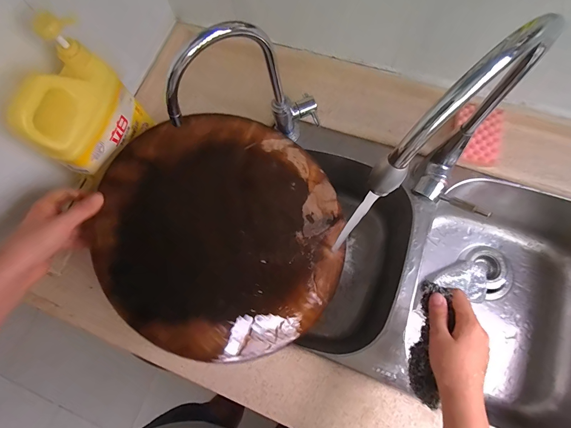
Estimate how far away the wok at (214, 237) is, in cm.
47.6
